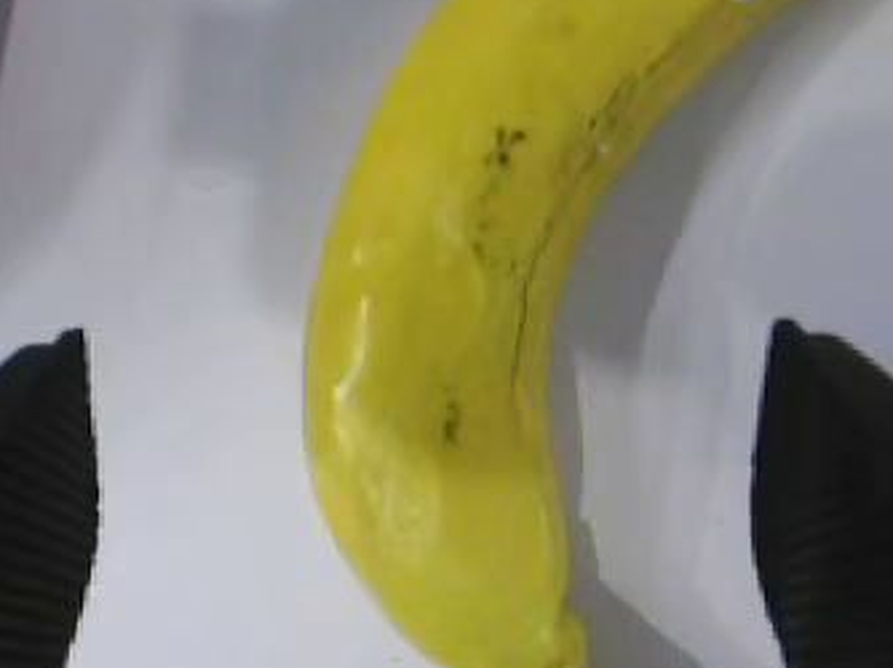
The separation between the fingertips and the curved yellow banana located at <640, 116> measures 0.071m.
